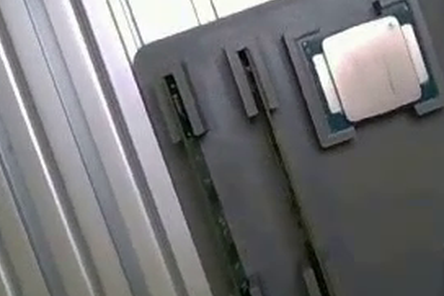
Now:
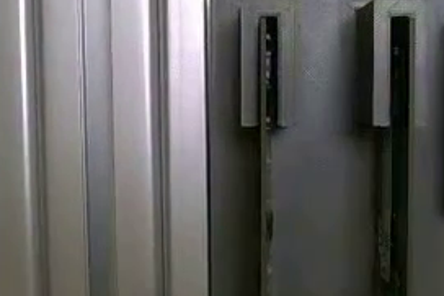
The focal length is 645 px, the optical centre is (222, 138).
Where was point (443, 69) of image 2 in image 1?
[287, 66]
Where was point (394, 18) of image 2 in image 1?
[239, 52]
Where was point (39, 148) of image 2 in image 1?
[64, 196]
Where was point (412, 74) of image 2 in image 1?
[258, 80]
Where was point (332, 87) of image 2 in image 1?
[225, 100]
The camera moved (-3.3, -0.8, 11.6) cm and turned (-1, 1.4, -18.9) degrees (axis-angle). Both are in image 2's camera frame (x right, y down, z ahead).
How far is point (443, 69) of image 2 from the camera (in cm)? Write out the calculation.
In image 1: (287, 66)
Lens distortion: small
With the camera's turn undone = (287, 66) rotated by (1, -1.4, 18.9) degrees = (293, 77)
Parallax in x = 293 − 443 = -150 px
Pixels from centre = 293 − 222 = 71 px
Depth = (focal length × move right − pixels from centre × move ahead) ÷ parallax = (645 × (-3.3) − 71 × 11.6) ÷ (-150) = (-2128.5 − 823.6) ÷ (-150) = -2952.1 ÷ (-150) = 19.7 cm
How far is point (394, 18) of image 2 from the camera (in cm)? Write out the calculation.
In image 1: (239, 52)
Lens distortion: small
With the camera's turn undone = (239, 52) rotated by (1, -1.4, 18.9) degrees = (252, 48)
Parallax in x = 252 − 394 = -142 px
Pixels from centre = 252 − 222 = 30 px
Depth = (focal length × move right − pixels from centre × move ahead) ÷ parallax = (645 × (-3.3) − 30 × 11.6) ÷ (-142) = (-2128.5 − 348) ÷ (-142) = -2476.5 ÷ (-142) = 17.4 cm
